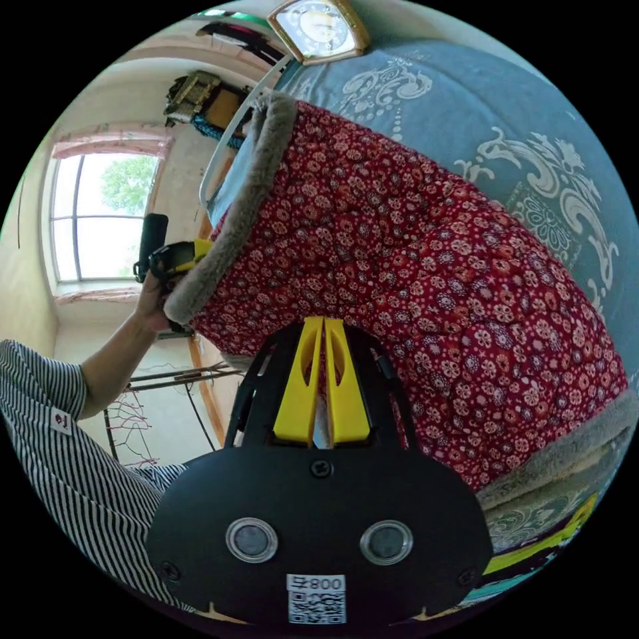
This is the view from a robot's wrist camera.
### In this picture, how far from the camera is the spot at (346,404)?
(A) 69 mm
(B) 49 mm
(A)

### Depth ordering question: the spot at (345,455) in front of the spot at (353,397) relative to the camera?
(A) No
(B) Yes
(B)

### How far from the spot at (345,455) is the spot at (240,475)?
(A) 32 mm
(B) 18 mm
(A)

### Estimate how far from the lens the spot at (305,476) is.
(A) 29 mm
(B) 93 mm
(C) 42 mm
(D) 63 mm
(C)

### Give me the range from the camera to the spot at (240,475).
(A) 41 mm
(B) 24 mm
(A)

